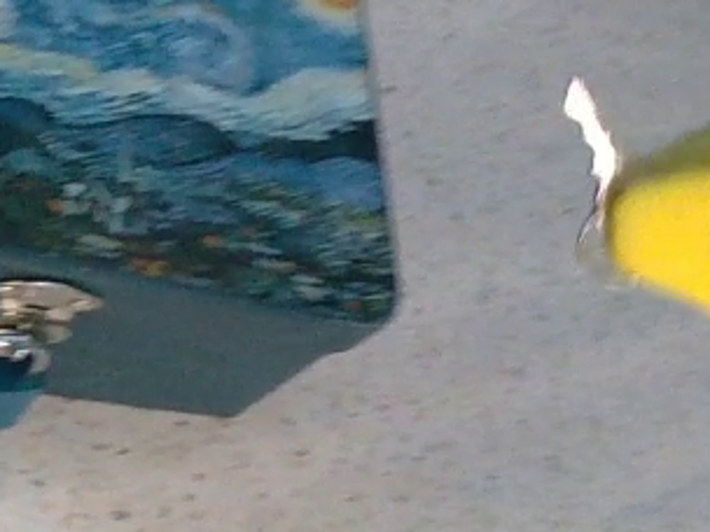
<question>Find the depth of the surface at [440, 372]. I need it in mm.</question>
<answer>Estimated at 331 millimetres.</answer>
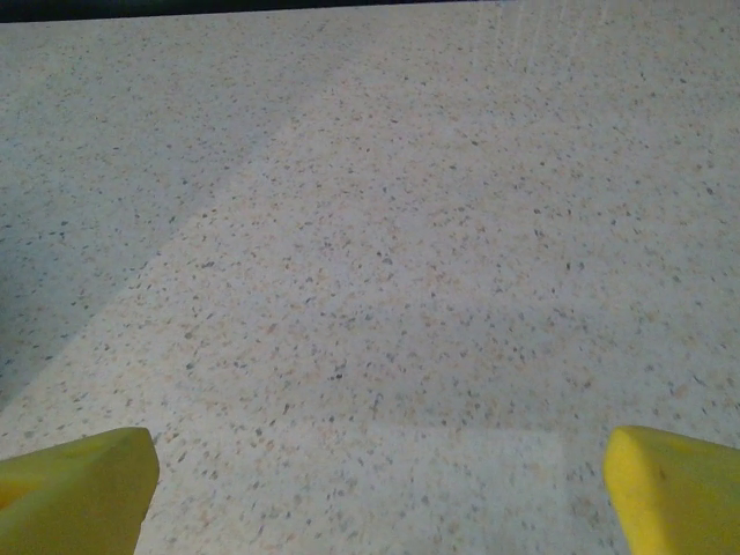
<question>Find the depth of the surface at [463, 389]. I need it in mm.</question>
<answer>Estimated at 205 millimetres.</answer>
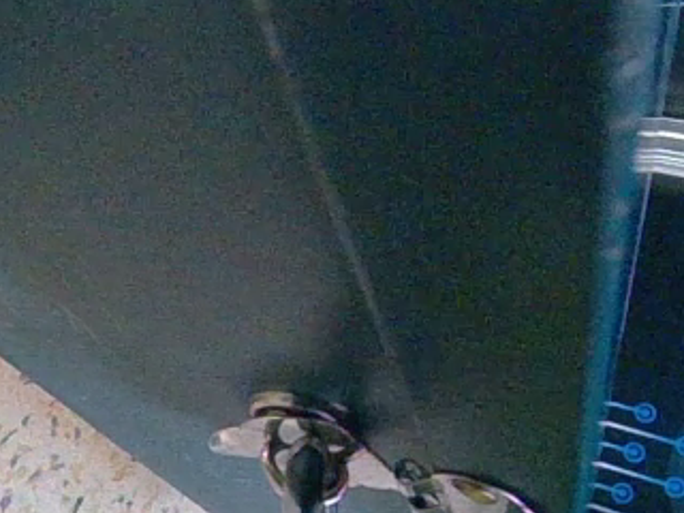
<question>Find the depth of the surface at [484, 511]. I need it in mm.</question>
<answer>Estimated at 111 millimetres.</answer>
